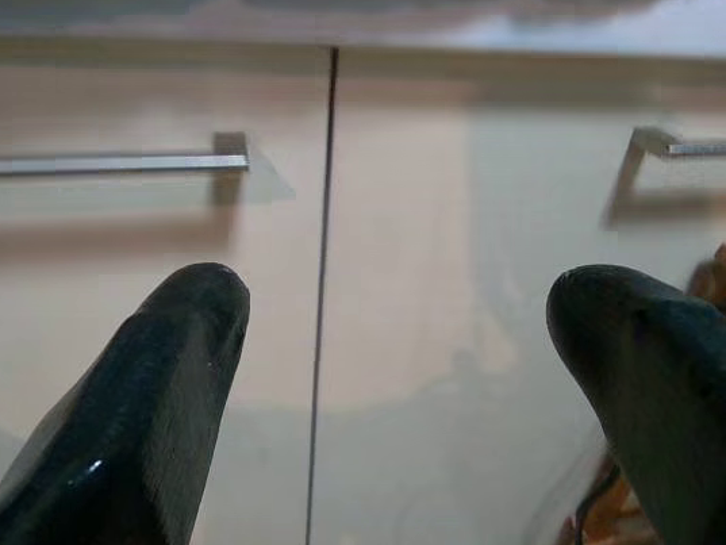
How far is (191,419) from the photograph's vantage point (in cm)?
7.3

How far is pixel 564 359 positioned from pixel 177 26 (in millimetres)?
196

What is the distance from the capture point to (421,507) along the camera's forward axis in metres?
0.548

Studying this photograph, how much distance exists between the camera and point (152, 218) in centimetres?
28.6

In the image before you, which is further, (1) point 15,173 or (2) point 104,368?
(1) point 15,173

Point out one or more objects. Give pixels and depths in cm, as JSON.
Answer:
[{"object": "cabinet doors", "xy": [467, 268], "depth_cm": 37.4}]

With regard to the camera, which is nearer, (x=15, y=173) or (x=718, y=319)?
(x=718, y=319)

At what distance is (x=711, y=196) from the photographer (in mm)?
384

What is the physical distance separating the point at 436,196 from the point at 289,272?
0.101 meters

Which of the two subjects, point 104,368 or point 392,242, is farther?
point 392,242

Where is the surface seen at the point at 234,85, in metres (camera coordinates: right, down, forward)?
(-0.062, -0.090, 0.259)

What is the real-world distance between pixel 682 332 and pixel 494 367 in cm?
38.4

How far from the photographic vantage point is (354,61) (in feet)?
0.876

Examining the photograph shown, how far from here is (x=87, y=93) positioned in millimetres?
242

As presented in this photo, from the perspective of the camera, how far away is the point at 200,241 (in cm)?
30.7

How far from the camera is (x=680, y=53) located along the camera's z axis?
0.971ft

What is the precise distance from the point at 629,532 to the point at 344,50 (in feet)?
1.899

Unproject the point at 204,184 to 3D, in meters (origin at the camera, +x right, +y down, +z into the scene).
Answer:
(-0.084, -0.047, 0.285)
